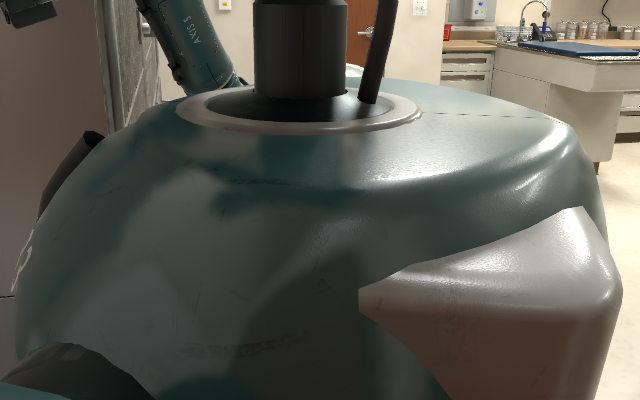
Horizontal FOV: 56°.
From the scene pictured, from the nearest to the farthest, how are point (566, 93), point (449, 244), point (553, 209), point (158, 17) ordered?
point (449, 244) < point (553, 209) < point (158, 17) < point (566, 93)

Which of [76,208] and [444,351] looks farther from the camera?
[76,208]

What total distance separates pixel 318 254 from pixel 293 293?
0.01 m

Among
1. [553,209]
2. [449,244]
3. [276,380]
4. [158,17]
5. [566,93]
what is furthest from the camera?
[566,93]

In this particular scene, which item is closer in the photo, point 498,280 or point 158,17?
point 498,280

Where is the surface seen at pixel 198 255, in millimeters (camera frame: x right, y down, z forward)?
(-30, 14, 147)

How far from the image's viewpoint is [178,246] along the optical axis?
0.497 ft

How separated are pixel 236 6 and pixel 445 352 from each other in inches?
176.35

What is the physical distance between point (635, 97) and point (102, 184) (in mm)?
6135

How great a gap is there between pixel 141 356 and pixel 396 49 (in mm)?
4784

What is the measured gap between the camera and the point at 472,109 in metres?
0.25

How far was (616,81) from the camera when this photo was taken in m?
3.90

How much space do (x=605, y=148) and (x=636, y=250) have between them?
1528 millimetres

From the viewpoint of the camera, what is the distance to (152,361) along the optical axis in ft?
0.46

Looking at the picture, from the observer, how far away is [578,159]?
21.3 cm

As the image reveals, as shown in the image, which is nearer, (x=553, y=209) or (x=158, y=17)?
(x=553, y=209)

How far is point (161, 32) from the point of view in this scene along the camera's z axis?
604 millimetres

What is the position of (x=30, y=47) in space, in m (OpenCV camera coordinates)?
(-0.332, -0.175, 0.684)

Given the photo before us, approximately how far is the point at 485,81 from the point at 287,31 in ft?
16.88

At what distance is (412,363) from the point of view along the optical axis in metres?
0.14

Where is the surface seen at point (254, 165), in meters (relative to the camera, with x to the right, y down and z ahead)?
(-0.018, -0.010, 0.168)

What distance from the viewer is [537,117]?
238mm

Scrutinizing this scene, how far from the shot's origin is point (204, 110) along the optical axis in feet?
0.76
